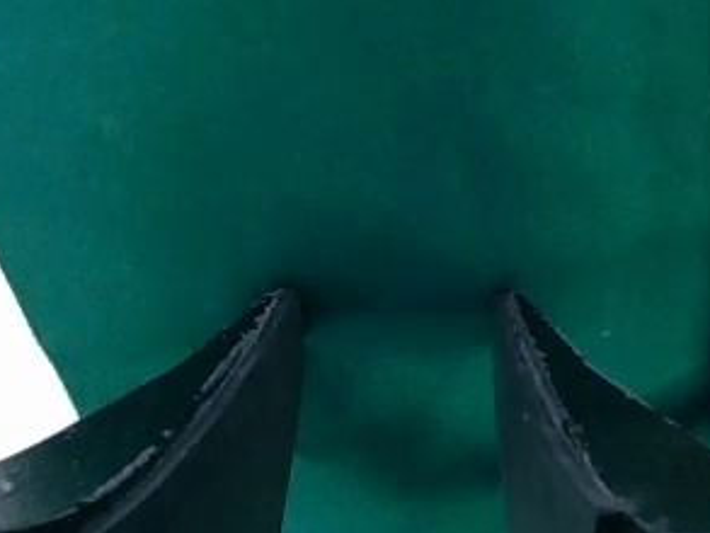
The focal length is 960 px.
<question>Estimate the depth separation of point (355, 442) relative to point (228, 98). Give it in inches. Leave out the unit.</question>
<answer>1</answer>
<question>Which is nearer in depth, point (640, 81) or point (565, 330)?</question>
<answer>point (640, 81)</answer>
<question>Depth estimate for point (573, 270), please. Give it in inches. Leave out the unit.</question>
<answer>6</answer>
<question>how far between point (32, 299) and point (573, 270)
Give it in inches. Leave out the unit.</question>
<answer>3</answer>
